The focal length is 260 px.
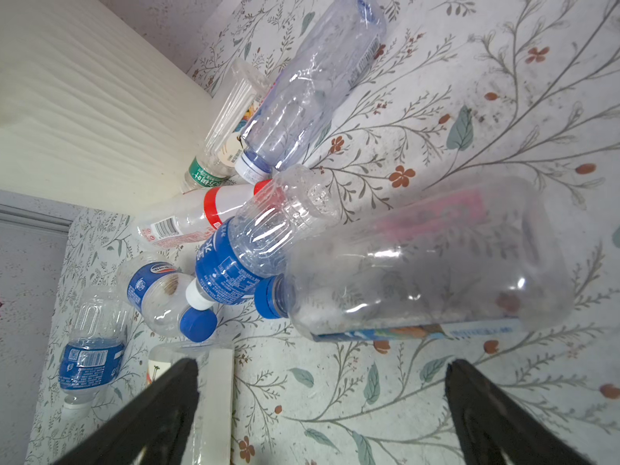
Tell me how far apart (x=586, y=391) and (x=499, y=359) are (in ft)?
0.11

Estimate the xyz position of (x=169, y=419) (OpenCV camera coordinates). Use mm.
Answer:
(-42, 53, 83)

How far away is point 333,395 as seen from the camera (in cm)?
19.3

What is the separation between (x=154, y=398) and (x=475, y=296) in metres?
0.11

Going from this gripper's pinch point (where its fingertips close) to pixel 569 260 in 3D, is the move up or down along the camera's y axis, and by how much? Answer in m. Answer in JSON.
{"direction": "up", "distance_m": 0.034}

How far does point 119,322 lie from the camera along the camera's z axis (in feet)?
1.29

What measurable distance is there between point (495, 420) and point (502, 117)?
17.1 cm

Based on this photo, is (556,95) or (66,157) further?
(66,157)

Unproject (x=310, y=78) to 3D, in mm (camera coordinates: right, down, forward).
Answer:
(1, -123, 218)

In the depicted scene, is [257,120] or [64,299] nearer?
[257,120]

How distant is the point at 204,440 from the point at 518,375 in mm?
227

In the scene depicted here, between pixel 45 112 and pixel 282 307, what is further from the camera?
pixel 45 112

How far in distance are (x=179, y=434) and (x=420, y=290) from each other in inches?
3.99

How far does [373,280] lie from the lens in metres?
0.13

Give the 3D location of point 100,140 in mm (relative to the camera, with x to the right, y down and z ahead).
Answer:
(-227, -95, 294)

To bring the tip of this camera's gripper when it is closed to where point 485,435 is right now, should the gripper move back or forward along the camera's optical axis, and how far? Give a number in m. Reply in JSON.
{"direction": "back", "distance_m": 0.019}

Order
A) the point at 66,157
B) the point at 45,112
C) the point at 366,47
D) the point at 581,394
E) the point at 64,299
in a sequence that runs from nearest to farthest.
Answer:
the point at 581,394 < the point at 366,47 < the point at 45,112 < the point at 66,157 < the point at 64,299

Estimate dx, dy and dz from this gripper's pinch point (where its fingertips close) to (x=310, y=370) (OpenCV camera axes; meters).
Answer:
(-0.003, 0.054, 0.114)

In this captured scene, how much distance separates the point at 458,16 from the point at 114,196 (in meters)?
0.41

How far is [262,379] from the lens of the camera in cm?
23.7

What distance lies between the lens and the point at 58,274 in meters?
0.78

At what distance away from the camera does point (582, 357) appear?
0.12 meters

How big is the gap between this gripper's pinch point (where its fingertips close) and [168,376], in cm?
5.0

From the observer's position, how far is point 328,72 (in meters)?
0.22

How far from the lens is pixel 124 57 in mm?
300

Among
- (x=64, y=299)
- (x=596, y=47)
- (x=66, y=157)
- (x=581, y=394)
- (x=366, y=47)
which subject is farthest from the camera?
(x=64, y=299)

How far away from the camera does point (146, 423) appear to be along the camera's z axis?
0.07m
